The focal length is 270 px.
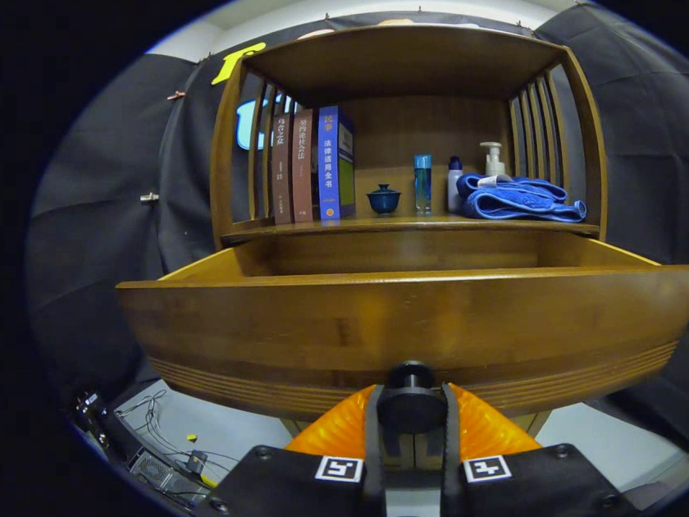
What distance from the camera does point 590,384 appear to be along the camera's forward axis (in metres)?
0.11

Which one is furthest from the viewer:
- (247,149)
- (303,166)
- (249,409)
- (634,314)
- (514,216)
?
(247,149)

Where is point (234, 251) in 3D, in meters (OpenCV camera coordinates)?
(-0.154, -0.014, 0.352)

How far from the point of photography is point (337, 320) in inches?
5.44

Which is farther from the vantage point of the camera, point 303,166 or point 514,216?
point 303,166

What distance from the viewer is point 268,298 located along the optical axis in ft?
0.47

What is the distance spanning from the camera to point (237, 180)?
3.265ft

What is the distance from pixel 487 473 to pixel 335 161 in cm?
51.4

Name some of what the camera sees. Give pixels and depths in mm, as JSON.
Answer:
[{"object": "wooden drawer", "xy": [410, 322], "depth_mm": 130}, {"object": "round drawer knob", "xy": [411, 404], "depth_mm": 100}]

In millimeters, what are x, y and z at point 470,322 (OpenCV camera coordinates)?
(63, 37, 123)

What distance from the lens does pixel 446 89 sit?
49.4cm

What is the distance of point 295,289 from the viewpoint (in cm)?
14.0

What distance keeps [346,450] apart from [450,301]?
92mm

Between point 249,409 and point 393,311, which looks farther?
point 249,409

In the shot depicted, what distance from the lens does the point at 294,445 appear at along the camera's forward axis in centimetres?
7.6

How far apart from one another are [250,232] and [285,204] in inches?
5.62

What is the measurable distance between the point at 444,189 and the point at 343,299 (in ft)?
1.78

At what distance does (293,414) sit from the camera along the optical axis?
6.29 inches
